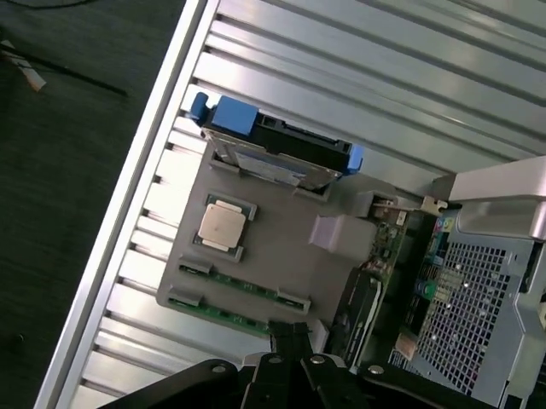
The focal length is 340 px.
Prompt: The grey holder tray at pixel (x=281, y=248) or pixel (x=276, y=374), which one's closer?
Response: Pixel (x=276, y=374) is nearer.

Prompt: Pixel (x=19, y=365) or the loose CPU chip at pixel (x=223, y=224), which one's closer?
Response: The loose CPU chip at pixel (x=223, y=224) is nearer.

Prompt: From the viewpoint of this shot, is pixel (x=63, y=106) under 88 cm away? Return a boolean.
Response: False

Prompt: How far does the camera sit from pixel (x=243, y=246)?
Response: The camera is 36.8 cm from pixel (x=243, y=246).

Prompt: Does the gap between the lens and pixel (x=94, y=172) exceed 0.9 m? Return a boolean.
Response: True

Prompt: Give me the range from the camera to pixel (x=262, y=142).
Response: Looks like 22.5 cm.

